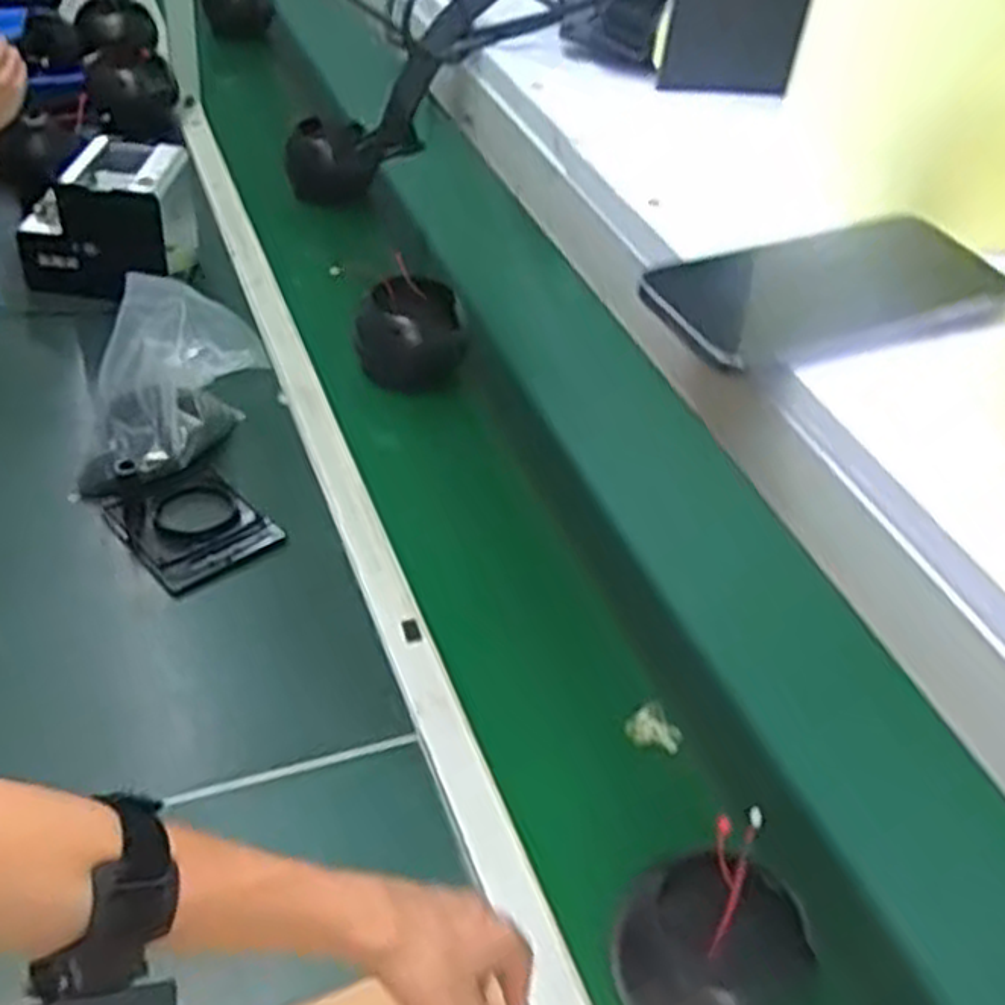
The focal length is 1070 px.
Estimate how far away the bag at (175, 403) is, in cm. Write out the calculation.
Endpoints: (171, 277), (103, 497)
Actual size ≈ 22.7 cm
Apparent size = √((171 − 103)² + (497 − 277)²) = 230 px
Depth = focal length × actual size / apparent size = 1070 × 22.7 / 230 = 105.6 cm
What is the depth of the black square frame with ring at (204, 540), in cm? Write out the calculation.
Endpoints: (131, 475), (222, 574)
Actual size ≈ 12.8 cm
Apparent size = √((222 − 131)² + (574 − 475)²) = 134 px
Depth = focal length × actual size / apparent size = 1070 × 12.8 / 134 = 102.2 cm
